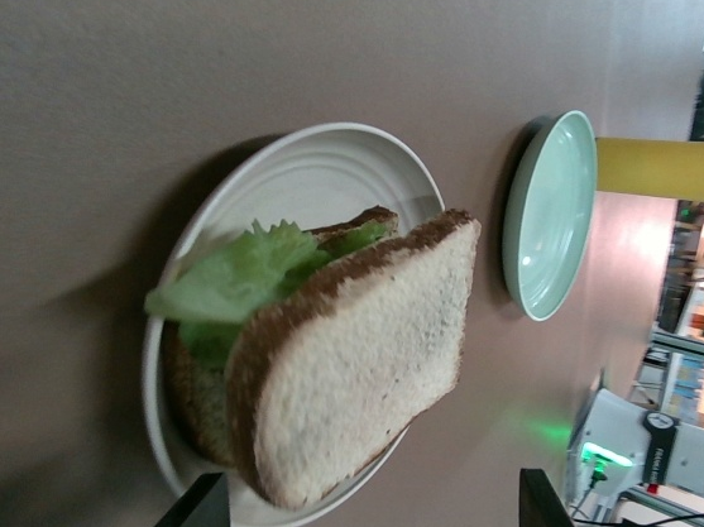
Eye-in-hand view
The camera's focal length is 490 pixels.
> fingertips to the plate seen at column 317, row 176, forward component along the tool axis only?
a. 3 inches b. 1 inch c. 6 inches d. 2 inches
a. 3 inches
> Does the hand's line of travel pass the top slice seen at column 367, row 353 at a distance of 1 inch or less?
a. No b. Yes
a. No
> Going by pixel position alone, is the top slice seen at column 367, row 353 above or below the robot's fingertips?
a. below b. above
b. above
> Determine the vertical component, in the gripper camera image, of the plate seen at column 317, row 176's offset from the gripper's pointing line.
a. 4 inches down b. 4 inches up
b. 4 inches up
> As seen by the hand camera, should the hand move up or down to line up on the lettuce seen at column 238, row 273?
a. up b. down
a. up
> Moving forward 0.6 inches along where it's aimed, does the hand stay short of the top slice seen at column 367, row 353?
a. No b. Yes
b. Yes
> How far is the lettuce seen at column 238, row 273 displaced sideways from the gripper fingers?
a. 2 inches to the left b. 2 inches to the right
a. 2 inches to the left
